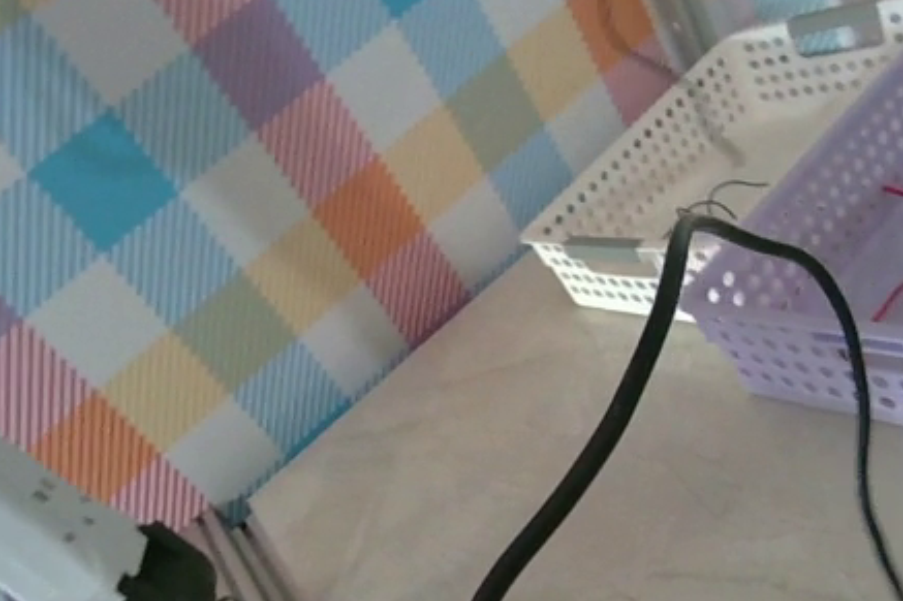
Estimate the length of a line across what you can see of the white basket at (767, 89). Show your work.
Physical size: about 30.8 cm
Edge pixels: (566, 291), (851, 6)
Apparent size = sqrt((851 - 566)^2 + (291 - 6)^2) = 403 px
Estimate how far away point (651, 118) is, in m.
0.698
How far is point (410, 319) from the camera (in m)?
0.859
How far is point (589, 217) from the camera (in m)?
0.688
